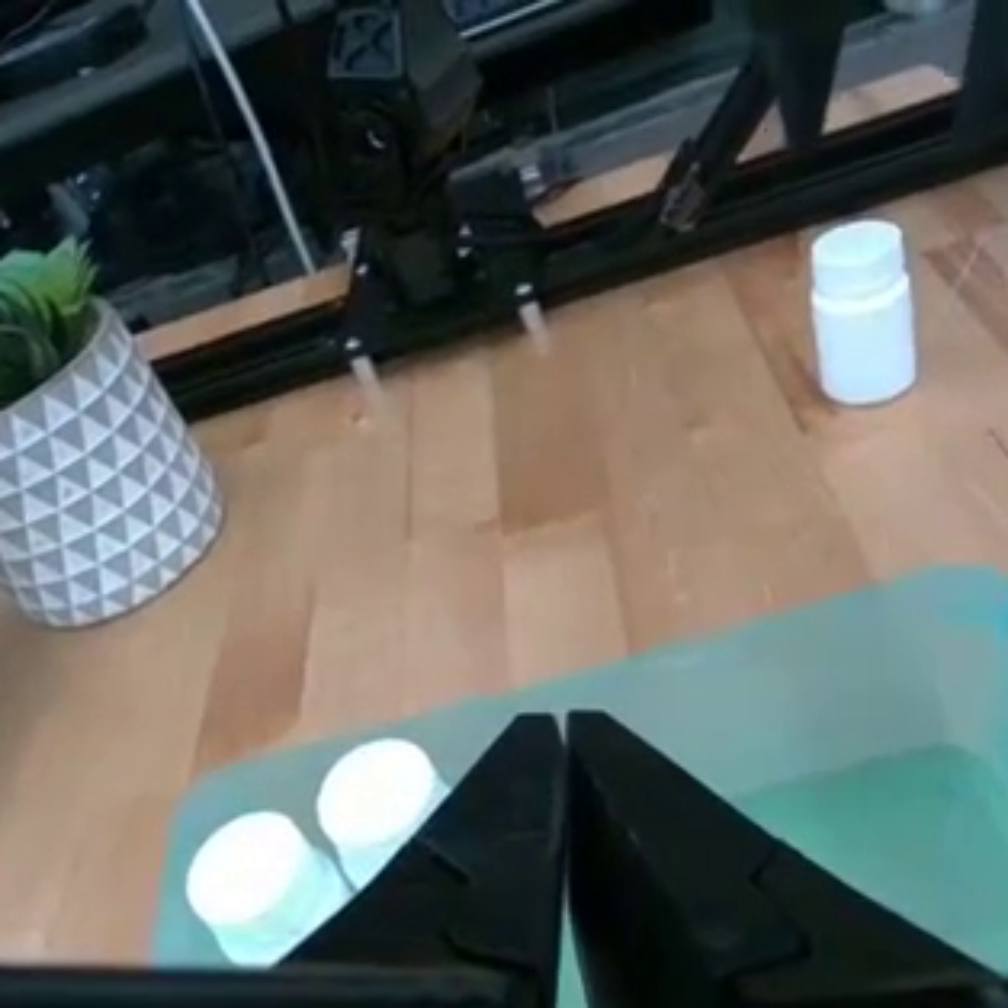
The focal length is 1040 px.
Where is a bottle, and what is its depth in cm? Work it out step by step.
Location: (861, 300)
Opposite edges: (856, 222), (870, 402)
Span in the image = √((870 − 856)² + (402 − 222)²) = 181 px
Real span ≈ 7.9 cm
Distance = focal length × real span ÷ span in the image = 1040 × 7.9 ÷ 181 = 45.4 cm
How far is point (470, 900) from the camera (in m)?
0.066
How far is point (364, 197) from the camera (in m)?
0.588
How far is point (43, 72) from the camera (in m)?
1.019
